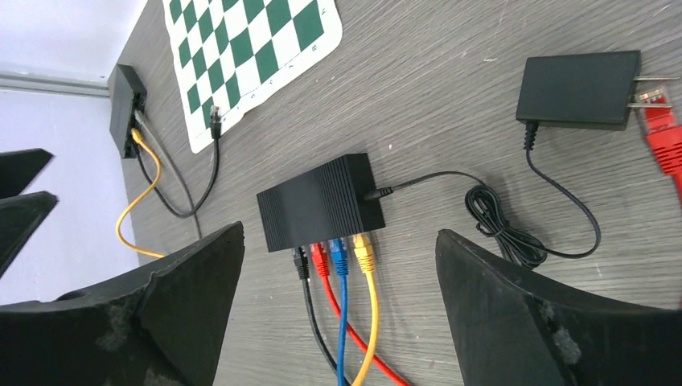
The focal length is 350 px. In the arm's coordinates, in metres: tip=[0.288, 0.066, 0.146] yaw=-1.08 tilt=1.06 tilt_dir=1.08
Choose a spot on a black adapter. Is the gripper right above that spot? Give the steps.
Black adapter: at (576, 86)
Going straight down, the gripper lands at: (470, 209)
Gap right in the picture ≈ 0.066 m
Gap up in the picture ≈ 0.070 m
Picture right, in the arm's axes = (cos(yaw), sin(yaw)) = (cos(-1.08), sin(-1.08)) = (0.471, -0.882)
Picture up, in the arm's axes = (-sin(yaw), cos(yaw)) = (0.882, 0.471)
Move = gap right * picture right + gap up * picture up = 0.066 * (0.471, -0.882) + 0.070 * (0.882, 0.471) = (0.093, -0.025) m
New position = tip + move = (0.288, 0.066) + (0.093, -0.025) = (0.381, 0.041) m
Distance to move = sqrt(0.093^2 + (-0.025)^2) = 0.096 m
Lined up (within 0.02 m)? 0.096 >= 0.02, so no
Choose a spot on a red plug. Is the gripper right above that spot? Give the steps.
Red plug: at (320, 257)
Going straight down, the gripper lands at: (470, 209)
Gap right in the picture ≈ -0.137 m
Gap up in the picture ≈ -0.057 m
Picture right, in the arm's axes = (cos(yaw), sin(yaw)) = (cos(-1.08), sin(-1.08)) = (0.471, -0.882)
Picture up, in the arm's axes = (-sin(yaw), cos(yaw)) = (0.882, 0.471)
Move = gap right * picture right + gap up * picture up = -0.137 * (0.471, -0.882) + (-0.057) * (0.882, 0.471) = (-0.115, 0.094) m
New position = tip + move = (0.288, 0.066) + (-0.115, 0.094) = (0.173, 0.160) m
Distance to move = sqrt((-0.115)^2 + 0.094^2) = 0.149 m
Lined up (within 0.02 m)? 0.149 >= 0.02, so no
